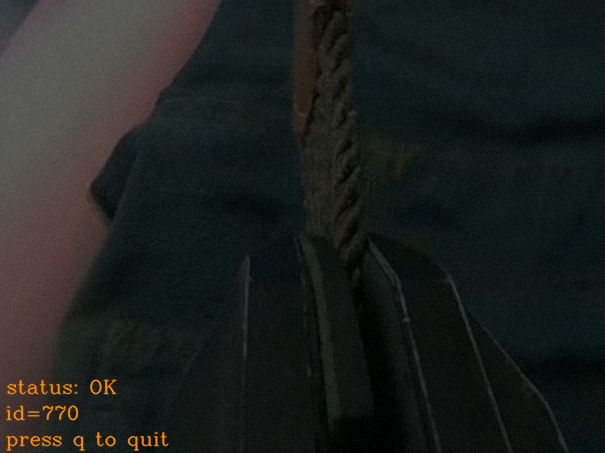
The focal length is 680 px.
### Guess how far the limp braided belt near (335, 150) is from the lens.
89 mm

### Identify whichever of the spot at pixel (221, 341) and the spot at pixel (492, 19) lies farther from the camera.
the spot at pixel (492, 19)

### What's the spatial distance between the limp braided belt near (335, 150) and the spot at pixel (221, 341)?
33 mm

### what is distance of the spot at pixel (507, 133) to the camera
203 mm

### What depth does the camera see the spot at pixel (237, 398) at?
60 mm

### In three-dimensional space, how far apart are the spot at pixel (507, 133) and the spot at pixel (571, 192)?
28 mm

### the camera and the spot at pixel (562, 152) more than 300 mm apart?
nope

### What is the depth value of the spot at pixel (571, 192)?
185 mm

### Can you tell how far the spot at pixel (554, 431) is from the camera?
62 mm

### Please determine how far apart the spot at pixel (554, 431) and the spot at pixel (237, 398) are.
29 mm

